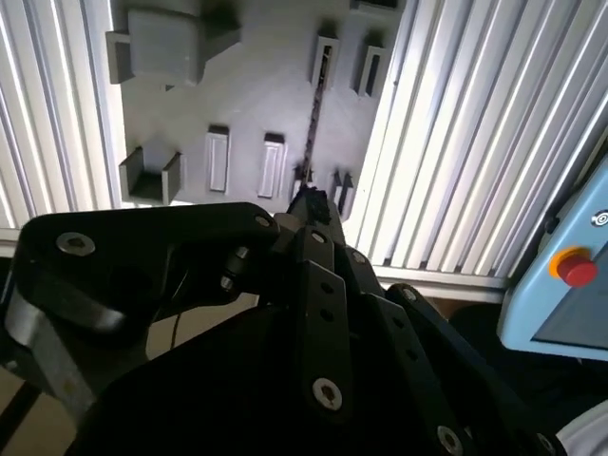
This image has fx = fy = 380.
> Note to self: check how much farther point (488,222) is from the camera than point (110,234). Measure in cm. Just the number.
29.8
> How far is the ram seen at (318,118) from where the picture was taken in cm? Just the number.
30.9
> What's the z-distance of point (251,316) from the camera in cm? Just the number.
8.3
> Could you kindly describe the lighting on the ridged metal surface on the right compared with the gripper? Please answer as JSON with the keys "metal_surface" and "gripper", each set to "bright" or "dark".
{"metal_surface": "bright", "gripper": "dark"}
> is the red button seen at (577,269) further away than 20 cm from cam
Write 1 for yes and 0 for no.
1
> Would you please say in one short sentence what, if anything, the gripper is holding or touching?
The gripper is at the end of a long, thin, dark strip that looks like a RAM stick seen edge-on.
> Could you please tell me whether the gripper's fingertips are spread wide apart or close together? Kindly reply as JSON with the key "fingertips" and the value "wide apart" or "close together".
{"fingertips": "close together"}
